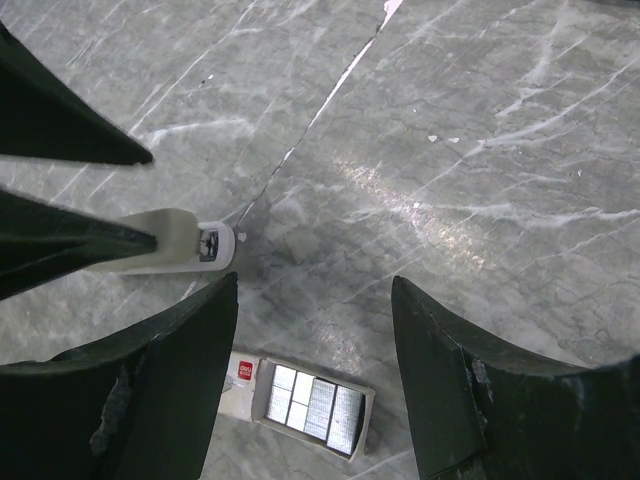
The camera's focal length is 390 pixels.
- What's farther from the viewpoint: the spot at pixel 180,344 or the spot at pixel 260,190?
- The spot at pixel 260,190.
- Estimate the distance from the camera to the spot at pixel 198,163. Measure in cm.
- About 26.8 cm.
- Which one is closer to the lens, the spot at pixel 377,332 or the spot at pixel 164,448, in this image?
- The spot at pixel 164,448.
- distance from camera to the spot at pixel 552,207? Measure in cm.
- About 16.7 cm.
- What's the depth of the spot at pixel 595,275 in this frame? Measure in cm.
- About 15.5 cm.
- If I drew a straight line from the spot at pixel 377,332 to the spot at pixel 164,448, how long would it be? Measure in cm.
- About 11.9 cm.
